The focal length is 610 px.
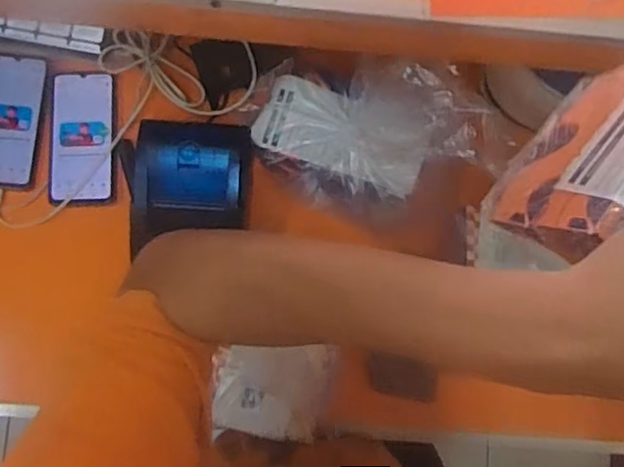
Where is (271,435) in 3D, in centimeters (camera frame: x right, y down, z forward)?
(-4.1, 20.5, 62.3)

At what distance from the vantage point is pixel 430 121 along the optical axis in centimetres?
62.5

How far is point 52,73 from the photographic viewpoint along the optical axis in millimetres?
768

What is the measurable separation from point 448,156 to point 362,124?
0.313 feet

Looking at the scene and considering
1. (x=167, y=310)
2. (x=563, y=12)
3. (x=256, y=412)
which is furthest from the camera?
(x=256, y=412)

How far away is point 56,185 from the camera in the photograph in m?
0.754

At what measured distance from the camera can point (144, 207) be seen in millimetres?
661

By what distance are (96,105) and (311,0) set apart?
430 millimetres

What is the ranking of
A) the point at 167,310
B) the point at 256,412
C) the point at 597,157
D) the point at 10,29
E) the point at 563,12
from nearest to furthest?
the point at 597,157 → the point at 167,310 → the point at 563,12 → the point at 256,412 → the point at 10,29

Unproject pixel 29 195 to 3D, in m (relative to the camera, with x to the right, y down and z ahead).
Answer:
(-0.351, -0.047, 0.764)

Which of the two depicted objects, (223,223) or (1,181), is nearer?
(223,223)

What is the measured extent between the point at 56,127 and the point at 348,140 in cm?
37.6

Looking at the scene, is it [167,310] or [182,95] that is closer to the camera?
[167,310]

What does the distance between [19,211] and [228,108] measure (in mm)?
289

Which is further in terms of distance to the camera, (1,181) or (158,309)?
(1,181)

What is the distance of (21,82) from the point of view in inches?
30.12

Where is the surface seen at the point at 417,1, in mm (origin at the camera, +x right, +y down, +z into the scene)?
(74, -164, 432)

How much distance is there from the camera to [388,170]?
0.658 m

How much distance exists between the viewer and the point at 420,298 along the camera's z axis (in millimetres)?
299

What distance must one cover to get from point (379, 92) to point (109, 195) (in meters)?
0.357

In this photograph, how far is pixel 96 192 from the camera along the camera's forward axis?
748mm

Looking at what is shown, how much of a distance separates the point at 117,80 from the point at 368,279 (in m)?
0.578

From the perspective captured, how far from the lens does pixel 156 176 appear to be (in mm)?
657
